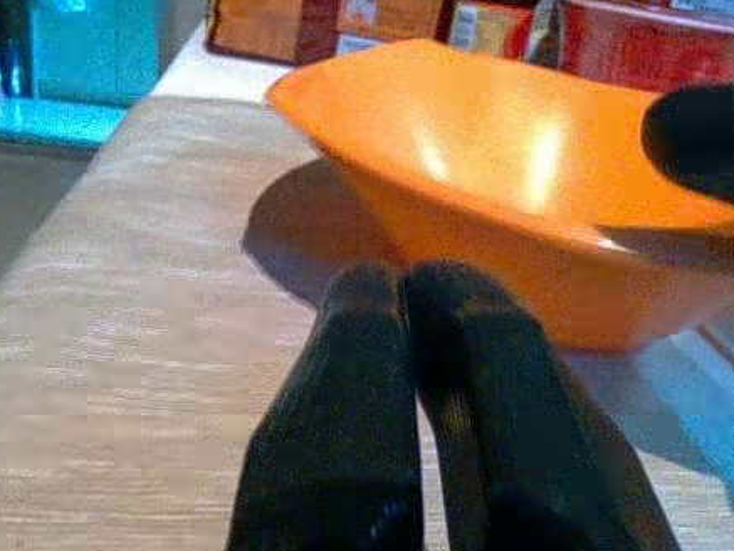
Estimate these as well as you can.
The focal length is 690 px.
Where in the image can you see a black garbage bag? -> This photo doesn't show any black garbage bag.
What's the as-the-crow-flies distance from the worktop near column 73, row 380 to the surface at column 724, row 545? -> Somewhere around 0.149 m.
